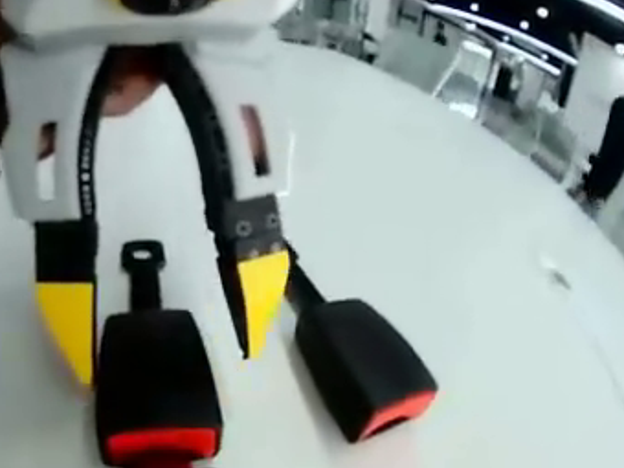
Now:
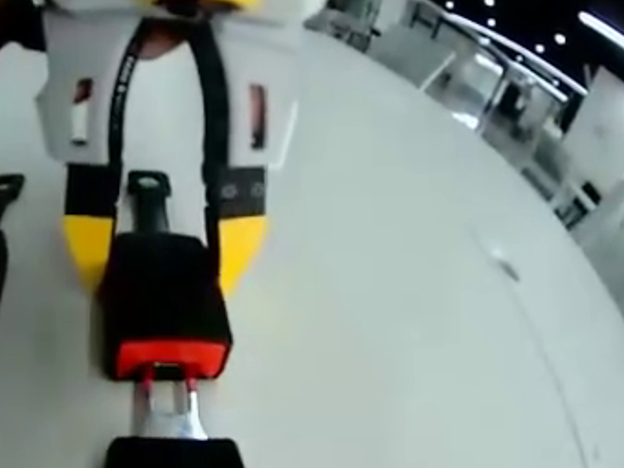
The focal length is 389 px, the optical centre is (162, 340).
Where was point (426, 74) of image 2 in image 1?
[435, 79]
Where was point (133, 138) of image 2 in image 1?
hidden
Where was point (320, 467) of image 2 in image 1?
out of view
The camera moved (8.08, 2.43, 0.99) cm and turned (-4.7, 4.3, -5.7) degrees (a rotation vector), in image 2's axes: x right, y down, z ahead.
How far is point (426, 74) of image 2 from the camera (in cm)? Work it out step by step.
Same point in image 1: (435, 79)
Lens distortion: too large to triangulate
Estimated depth ≈ 85.3 cm
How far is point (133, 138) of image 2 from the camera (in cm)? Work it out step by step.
Same point in image 1: hidden, so can't triangulate
Estimated depth ≈ 28.8 cm
